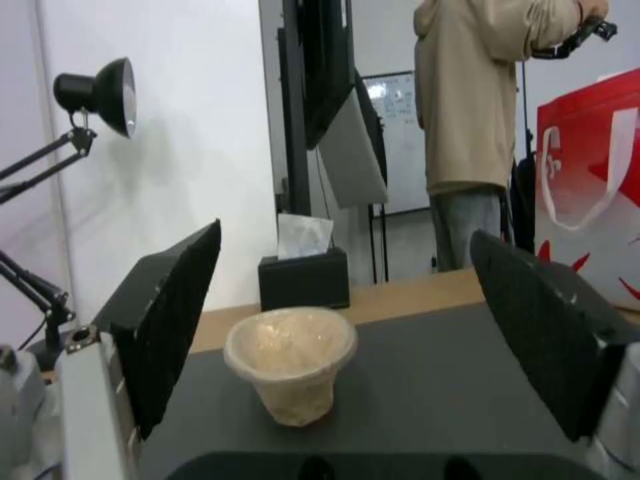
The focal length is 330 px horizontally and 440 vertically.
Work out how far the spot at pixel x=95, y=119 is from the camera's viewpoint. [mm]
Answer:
804 mm
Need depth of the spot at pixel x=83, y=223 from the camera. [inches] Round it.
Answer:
32 in
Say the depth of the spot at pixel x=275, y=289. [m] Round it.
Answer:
0.71 m
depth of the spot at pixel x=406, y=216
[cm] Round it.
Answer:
300 cm
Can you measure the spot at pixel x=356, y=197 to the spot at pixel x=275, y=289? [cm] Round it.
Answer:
145 cm
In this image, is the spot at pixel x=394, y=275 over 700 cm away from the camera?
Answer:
no
